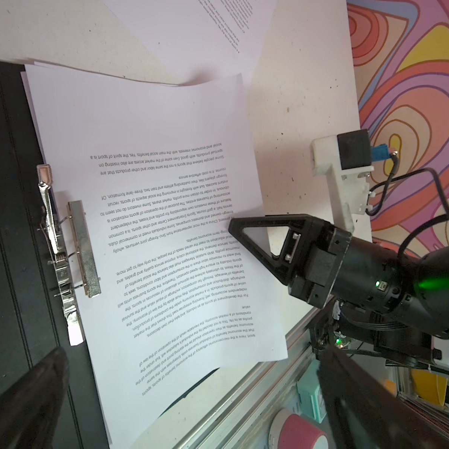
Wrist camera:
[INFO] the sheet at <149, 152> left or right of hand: left
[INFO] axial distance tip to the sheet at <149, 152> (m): 0.190
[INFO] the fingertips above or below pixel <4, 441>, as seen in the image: above
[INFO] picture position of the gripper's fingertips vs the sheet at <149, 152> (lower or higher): lower
